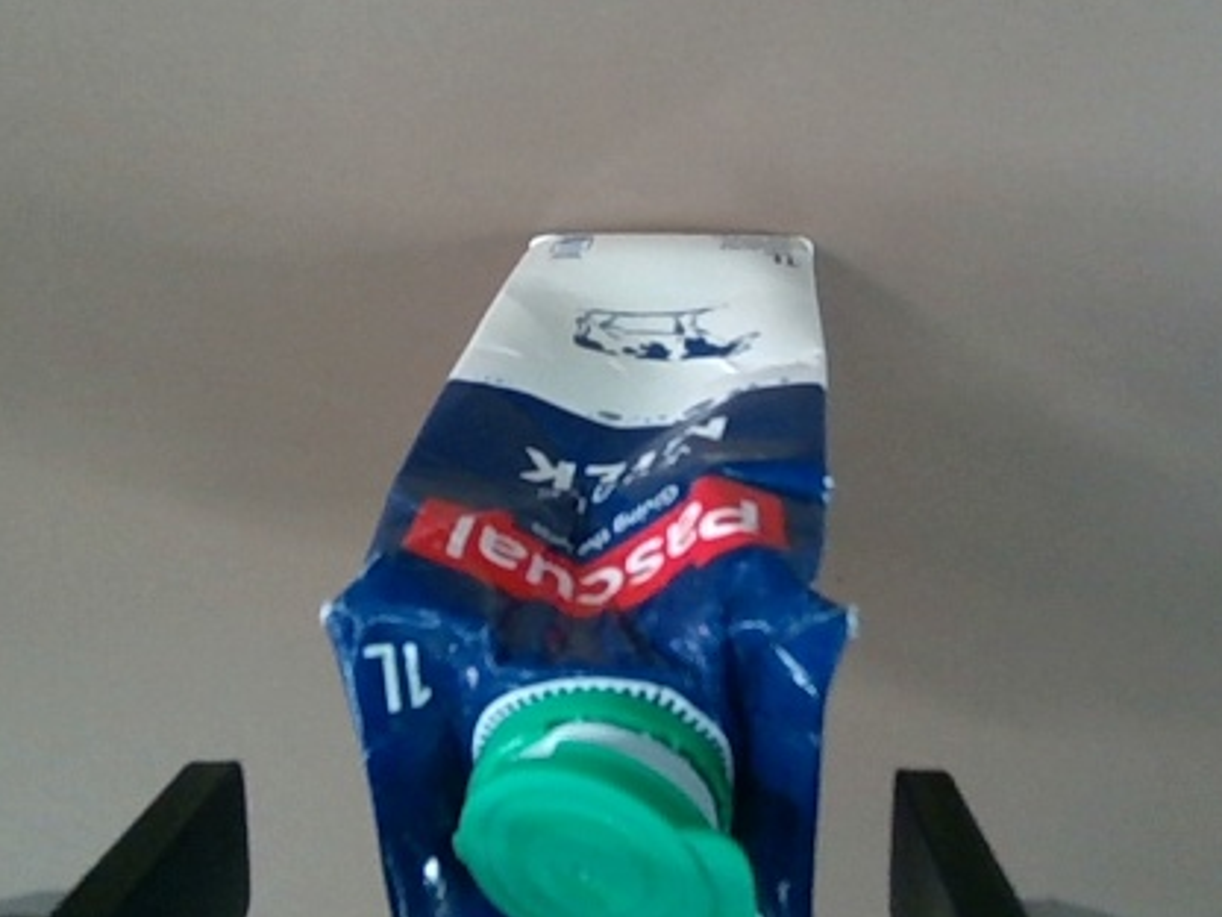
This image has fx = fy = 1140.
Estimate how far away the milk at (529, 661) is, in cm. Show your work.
Physical size ≈ 5.8 cm
Endpoints: (339, 661), (838, 661)
Size in the image = 838 − 339 = 499 px
Depth = focal length × physical size ÷ size in the image = 1140 × 5.8 ÷ 499 = 13.3 cm
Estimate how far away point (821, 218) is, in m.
0.30
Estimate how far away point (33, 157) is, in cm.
30.7
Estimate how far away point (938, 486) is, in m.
0.32
